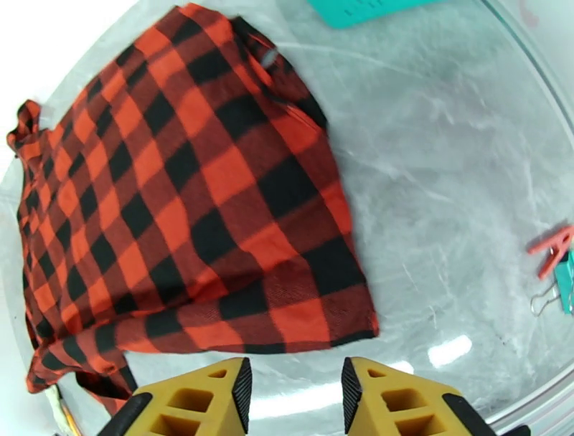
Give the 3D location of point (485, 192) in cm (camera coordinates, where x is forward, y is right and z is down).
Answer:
(20.0, 14.8, -2.1)

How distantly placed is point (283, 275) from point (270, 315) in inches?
1.28

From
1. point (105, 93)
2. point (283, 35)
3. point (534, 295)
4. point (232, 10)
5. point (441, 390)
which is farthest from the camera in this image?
point (105, 93)

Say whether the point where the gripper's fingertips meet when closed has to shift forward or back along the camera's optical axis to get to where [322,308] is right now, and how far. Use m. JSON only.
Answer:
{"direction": "forward", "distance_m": 0.128}

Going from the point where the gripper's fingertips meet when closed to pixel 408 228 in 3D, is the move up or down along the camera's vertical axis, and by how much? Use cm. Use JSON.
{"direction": "up", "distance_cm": 4.2}

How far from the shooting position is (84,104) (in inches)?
13.38

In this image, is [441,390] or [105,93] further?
[105,93]

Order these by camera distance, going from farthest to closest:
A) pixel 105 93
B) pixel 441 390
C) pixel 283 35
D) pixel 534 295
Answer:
pixel 105 93
pixel 283 35
pixel 534 295
pixel 441 390

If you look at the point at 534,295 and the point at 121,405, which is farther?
the point at 121,405

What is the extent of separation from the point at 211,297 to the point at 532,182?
0.957 ft

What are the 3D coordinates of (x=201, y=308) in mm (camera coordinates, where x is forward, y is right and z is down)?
(238, -78, 74)

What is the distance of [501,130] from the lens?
196mm

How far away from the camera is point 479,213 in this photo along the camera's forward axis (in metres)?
0.200

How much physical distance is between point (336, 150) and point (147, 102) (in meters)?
0.223

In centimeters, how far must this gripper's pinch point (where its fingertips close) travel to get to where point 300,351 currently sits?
14.4

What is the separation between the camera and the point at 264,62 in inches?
10.14

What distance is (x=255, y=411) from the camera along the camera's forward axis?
0.796ft

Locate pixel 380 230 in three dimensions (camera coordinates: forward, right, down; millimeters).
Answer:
(223, 65, 8)

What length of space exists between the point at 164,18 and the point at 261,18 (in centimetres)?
14.8

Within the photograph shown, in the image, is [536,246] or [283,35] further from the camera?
[283,35]

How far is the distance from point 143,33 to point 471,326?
492 mm

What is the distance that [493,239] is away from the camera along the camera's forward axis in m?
0.196

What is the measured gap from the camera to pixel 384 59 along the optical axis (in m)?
0.229

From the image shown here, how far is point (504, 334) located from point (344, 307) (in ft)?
0.460

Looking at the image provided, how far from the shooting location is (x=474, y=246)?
0.200 m

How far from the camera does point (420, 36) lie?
219mm

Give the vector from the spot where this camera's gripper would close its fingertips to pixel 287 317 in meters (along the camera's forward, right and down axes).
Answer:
(0.130, -0.008, 0.024)
